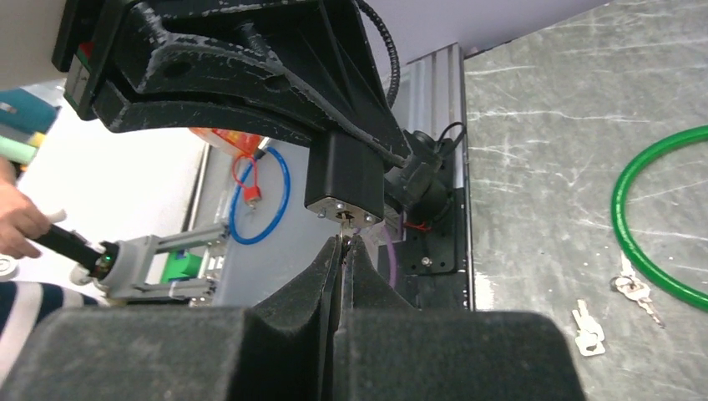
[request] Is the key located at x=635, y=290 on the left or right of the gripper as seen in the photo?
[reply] Right!
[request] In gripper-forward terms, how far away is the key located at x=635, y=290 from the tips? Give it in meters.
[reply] Estimated 0.071 meters.
